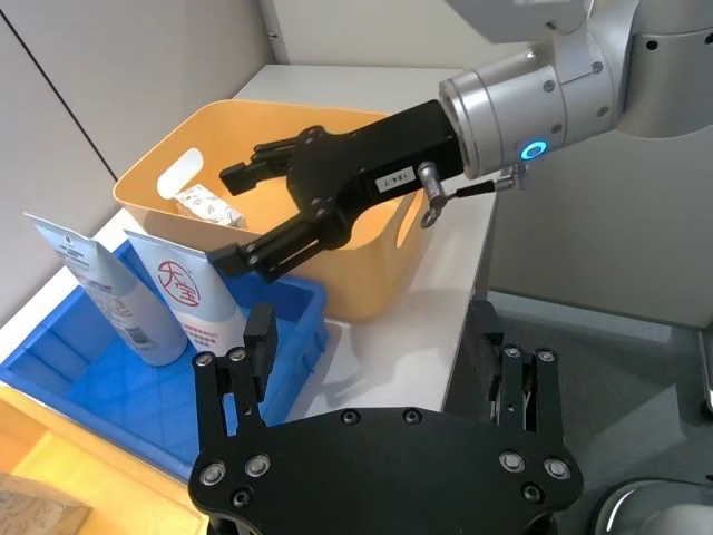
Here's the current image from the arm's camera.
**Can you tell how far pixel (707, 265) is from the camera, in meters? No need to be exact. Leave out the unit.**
1.02

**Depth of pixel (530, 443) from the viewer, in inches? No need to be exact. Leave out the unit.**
4

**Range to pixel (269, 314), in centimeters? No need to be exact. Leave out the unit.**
17

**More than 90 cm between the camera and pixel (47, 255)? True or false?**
False

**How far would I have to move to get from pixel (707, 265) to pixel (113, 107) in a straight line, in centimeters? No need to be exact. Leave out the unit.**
125

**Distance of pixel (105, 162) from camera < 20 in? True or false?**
False

